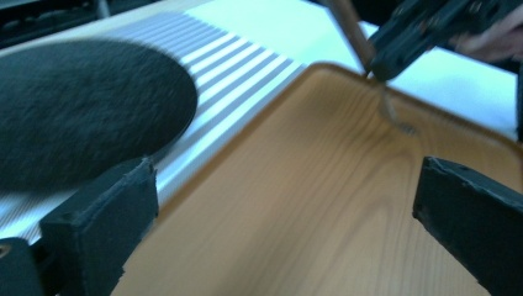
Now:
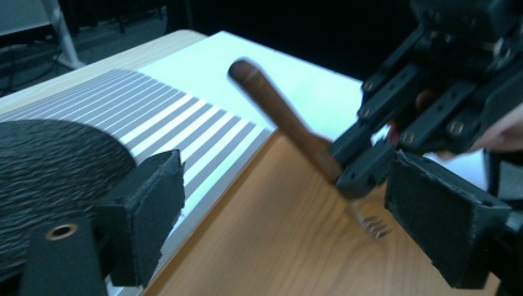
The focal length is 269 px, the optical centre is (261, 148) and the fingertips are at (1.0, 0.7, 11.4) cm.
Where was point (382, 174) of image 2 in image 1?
[409, 54]
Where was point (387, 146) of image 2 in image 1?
[416, 29]
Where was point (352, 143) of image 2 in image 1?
[387, 33]
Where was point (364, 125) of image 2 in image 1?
[397, 19]
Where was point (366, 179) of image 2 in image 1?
[396, 57]
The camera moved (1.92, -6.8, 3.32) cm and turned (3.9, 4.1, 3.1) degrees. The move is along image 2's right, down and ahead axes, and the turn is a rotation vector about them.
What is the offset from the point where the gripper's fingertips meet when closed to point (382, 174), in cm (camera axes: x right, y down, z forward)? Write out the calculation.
Match in image 1: (409, 54)
Lens distortion: small
Corrected for the turn = (409, 54) rotated by (-3.9, -4.1, -3.1) degrees = (378, 70)
Parallax in y = 70 - 174 = -104 px
Pixels from centre = 70 - 148 = -78 px
Depth = (focal length * move down - pixels from centre * move ahead) / parallax = (269 * (-6.8) - (-78) * 3.32) / (-104) = (-1829.2 - (-258.96)) / (-104) = -1570.24 / (-104) = 15.1 cm
Right of the camera = (x - centre x) * depth / focal length = (382 - 261) * 15.1 / 269 = 6.8 cm
Down from the camera = (y - centre y) * depth / focal length = (174 - 148) * 15.1 / 269 = 1.5 cm
Offset = (right, down, depth) - fingertips = (6.8, 1.5, 15.1) - (1.0, 0.7, 11.4) = (5.8, 0.8, 3.7) cm
Between the fingers? no
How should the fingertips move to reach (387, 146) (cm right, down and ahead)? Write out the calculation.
Match in image 1: (416, 29)
Lens distortion: small
Corrected for the turn = (416, 29) rotated by (-3.9, -4.1, -3.1) degrees = (382, 47)
Parallax in y = 47 - 146 = -99 px
Pixels from centre = 47 - 148 = -101 px
Depth = (focal length * move down - pixels from centre * move ahead) / parallax = (269 * (-6.8) - (-101) * 3.32) / (-99) = (-1829.2 - (-335.32)) / (-99) = -1493.88 / (-99) = 15.1 cm
Right of the camera = (x - centre x) * depth / focal length = (387 - 261) * 15.1 / 269 = 7.1 cm
Down from the camera = (y - centre y) * depth / focal length = (146 - 148) * 15.1 / 269 = -0.1 cm
Offset = (right, down, depth) - fingertips = (7.1, -0.1, 15.1) - (1.0, 0.7, 11.4) = (6.1, -0.8, 3.7) cm
Between the fingers? no
